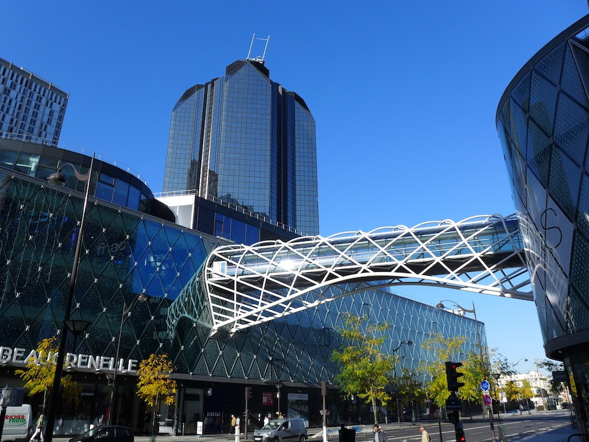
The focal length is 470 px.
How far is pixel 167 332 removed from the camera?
39.1m

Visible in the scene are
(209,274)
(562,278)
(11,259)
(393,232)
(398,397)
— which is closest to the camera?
(562,278)

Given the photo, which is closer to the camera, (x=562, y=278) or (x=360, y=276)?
(x=562, y=278)

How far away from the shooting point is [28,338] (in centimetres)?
3029

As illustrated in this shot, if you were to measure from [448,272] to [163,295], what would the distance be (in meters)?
23.3

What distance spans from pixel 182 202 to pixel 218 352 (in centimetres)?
1906

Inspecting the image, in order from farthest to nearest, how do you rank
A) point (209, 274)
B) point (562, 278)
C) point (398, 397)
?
point (398, 397) > point (209, 274) > point (562, 278)

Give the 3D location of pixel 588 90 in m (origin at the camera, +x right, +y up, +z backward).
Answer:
(10.37, 4.61, -16.88)

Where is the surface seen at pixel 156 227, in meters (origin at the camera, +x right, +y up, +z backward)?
(-12.04, -0.57, -40.61)

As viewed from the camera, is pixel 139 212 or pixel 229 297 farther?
pixel 229 297

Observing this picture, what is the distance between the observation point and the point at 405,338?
73.1m

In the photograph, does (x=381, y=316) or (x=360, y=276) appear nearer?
(x=360, y=276)

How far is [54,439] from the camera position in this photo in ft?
98.4

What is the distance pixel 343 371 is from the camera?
48.5 metres

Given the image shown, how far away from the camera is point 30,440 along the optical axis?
2495 cm

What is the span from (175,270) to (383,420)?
39835 millimetres

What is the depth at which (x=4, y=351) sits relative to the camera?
28.9m

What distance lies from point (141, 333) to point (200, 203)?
21111mm

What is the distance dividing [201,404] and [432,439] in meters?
19.5

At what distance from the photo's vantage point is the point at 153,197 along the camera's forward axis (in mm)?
50667

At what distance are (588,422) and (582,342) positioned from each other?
3.41 m

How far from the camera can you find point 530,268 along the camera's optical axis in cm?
2463

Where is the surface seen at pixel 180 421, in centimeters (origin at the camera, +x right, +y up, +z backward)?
(-955, -1681, -3903)
